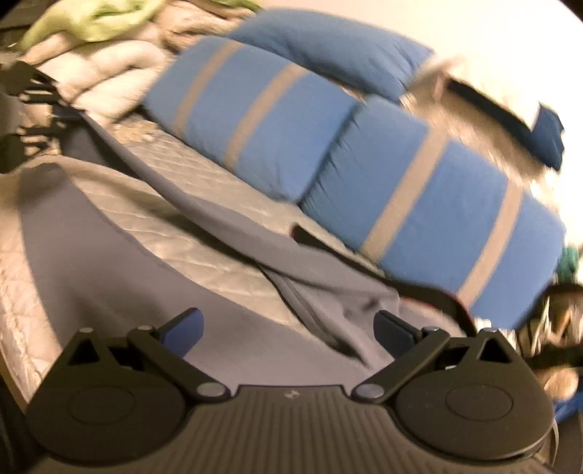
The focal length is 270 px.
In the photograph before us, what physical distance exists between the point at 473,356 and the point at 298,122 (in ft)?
1.99

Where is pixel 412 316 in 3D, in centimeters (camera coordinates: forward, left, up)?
(42.4, -21.2, -11.9)

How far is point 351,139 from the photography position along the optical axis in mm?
539

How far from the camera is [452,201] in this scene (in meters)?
0.47

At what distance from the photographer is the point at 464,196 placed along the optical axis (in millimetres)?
455

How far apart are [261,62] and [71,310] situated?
687mm

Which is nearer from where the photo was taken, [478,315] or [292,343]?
[292,343]

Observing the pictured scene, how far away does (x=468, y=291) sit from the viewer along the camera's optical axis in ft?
1.50

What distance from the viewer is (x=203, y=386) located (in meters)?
0.06

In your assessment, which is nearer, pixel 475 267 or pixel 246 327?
pixel 246 327

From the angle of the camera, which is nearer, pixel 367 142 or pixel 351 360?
pixel 351 360

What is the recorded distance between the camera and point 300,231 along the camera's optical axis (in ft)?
1.72

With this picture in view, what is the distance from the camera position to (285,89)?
0.58m

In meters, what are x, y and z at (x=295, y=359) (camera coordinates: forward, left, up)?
(0.267, -0.006, -0.116)

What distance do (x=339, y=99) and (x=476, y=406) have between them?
67.3 cm

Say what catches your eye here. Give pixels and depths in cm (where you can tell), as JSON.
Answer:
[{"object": "grey garment", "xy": [233, 219]}, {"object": "pale quilted bedcover", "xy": [203, 171], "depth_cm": 61.0}]

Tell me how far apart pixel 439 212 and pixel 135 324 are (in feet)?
1.75

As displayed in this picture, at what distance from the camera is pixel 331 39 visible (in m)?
0.59
